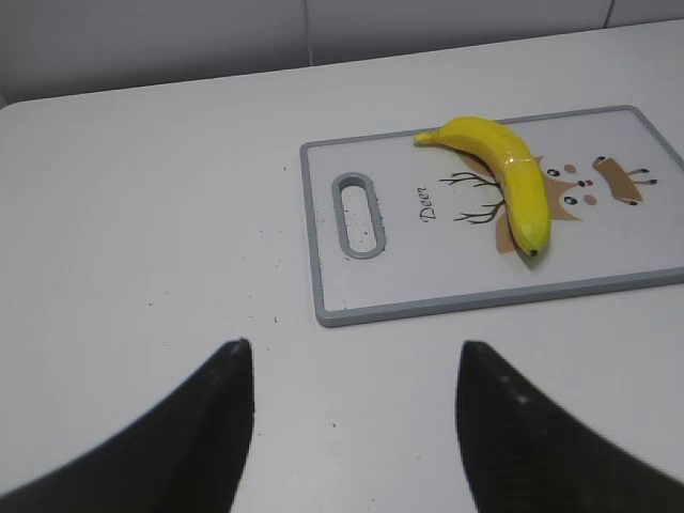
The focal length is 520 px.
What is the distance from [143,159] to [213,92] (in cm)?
13.4

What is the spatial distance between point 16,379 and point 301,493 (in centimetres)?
22.9

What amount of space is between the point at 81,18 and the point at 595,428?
65.5 centimetres

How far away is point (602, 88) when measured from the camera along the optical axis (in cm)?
59.9

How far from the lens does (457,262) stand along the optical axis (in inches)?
16.99

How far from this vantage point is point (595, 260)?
0.428 metres

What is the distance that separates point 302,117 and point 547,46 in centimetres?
32.9

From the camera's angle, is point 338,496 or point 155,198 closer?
point 338,496

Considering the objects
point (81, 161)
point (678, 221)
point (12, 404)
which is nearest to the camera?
point (12, 404)

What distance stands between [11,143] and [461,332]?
0.522 metres

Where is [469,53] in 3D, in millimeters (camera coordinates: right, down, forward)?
(160, -233, 665)

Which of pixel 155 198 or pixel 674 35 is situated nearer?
pixel 155 198

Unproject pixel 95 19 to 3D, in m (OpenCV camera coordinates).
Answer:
(-0.286, -0.254, 0.615)

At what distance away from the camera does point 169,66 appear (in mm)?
668

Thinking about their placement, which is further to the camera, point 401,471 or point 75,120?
point 75,120

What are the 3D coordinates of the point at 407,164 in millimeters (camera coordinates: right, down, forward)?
(64, -74, 518)

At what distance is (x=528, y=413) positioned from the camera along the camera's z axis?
3.39 inches

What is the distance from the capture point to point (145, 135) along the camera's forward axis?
22.97 inches

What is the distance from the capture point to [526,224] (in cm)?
41.9

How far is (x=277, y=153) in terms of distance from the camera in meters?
0.550

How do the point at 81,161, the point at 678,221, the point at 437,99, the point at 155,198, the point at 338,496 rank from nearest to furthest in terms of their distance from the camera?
the point at 338,496 < the point at 678,221 < the point at 155,198 < the point at 81,161 < the point at 437,99

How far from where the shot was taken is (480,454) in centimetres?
10.2

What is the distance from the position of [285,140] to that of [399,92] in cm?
15.1
